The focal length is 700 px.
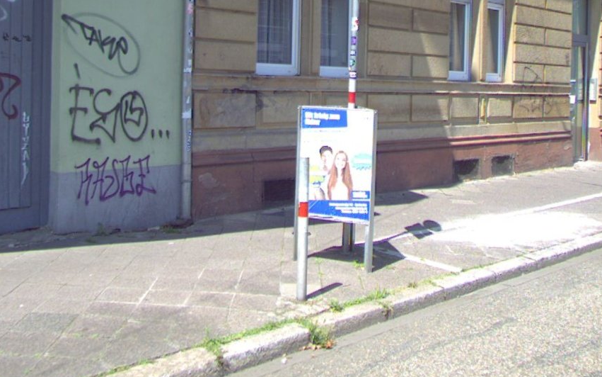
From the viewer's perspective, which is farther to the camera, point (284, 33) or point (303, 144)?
point (284, 33)

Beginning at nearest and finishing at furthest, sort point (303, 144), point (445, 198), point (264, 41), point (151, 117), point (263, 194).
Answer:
1. point (303, 144)
2. point (151, 117)
3. point (263, 194)
4. point (264, 41)
5. point (445, 198)

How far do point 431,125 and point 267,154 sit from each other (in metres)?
3.27

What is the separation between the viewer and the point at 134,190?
681cm

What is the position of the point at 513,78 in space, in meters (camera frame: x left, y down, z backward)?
(-3.54, -1.78, -11.91)

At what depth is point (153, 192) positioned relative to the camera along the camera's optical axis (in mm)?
6988

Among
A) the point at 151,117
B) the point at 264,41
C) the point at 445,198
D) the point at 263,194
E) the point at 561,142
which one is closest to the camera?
the point at 151,117

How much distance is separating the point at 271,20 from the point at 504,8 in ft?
16.3

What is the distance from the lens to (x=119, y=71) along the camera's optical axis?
21.5 feet

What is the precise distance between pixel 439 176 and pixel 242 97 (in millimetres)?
3914

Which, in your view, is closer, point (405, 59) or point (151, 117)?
point (151, 117)

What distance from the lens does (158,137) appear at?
6.94 metres

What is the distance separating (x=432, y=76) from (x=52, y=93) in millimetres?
5794

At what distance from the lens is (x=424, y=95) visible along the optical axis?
10.1 m

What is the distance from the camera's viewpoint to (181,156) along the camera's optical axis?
7.16 m

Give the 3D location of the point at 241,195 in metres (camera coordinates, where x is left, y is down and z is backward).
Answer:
(0.65, 0.07, -7.72)

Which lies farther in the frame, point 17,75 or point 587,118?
point 587,118

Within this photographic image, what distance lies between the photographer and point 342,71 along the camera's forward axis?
360 inches

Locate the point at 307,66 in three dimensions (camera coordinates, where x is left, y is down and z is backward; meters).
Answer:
(-0.08, -1.41, -8.42)

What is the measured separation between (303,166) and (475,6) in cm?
735

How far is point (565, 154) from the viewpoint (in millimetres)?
13205

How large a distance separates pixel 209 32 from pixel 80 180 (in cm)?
203

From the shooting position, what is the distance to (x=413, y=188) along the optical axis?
32.1 feet
